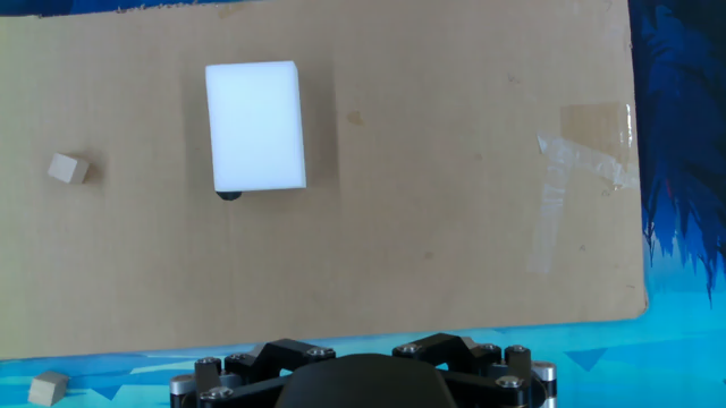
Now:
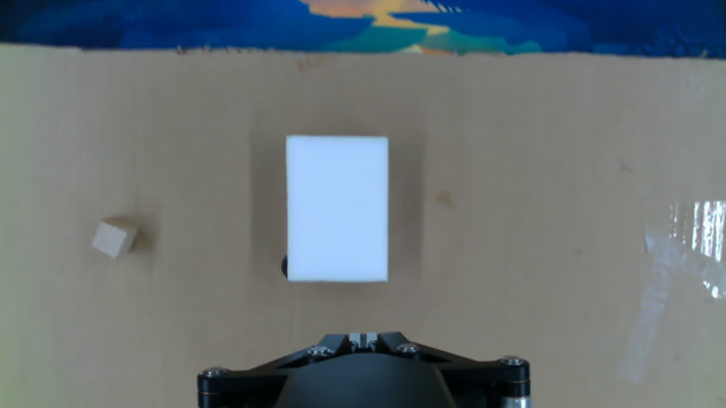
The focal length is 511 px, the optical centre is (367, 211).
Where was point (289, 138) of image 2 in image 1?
[208, 68]
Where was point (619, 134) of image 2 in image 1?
[504, 50]
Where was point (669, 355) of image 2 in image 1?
[575, 246]
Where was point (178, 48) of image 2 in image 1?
[118, 8]
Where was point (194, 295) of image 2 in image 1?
[141, 218]
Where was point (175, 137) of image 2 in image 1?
[118, 82]
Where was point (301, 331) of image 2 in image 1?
[237, 245]
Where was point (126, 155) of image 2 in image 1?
[78, 100]
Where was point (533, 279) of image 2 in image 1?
[441, 184]
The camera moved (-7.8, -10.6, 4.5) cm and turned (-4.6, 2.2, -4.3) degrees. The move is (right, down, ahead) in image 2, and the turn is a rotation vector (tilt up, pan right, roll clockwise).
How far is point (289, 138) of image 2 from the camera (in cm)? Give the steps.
Match in image 1: (208, 68)
Lens distortion: small
Corrected for the turn = (208, 68) rotated by (4.6, -2.2, 4.3) degrees = (195, 8)
Disparity in y = 8 - 138 = -130 px
Pixels from centre = 8 - 211 = -203 px
Depth = (focal length * move down - pixels from centre * move ahead) / disparity = (511 * (-10.6) - (-203) * 4.5) / (-130) = (-5416.6 - (-913.5)) / (-130) = -4503.1 / (-130) = 34.6 cm
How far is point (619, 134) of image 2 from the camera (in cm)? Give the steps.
Match in image 1: (504, 50)
Lens distortion: small
Corrected for the turn = (504, 50) rotated by (4.6, -2.2, 4.3) degrees = (500, 16)
Disparity in x = 500 - 619 = -119 px
Pixels from centre = 500 - 367 = 133 px
Depth = (focal length * move right - pixels from centre * move ahead) / disparity = (511 * (-7.8) - 133 * 4.5) / (-119) = (-3985.8 - 598.5) / (-119) = -4584.3 / (-119) = 38.5 cm
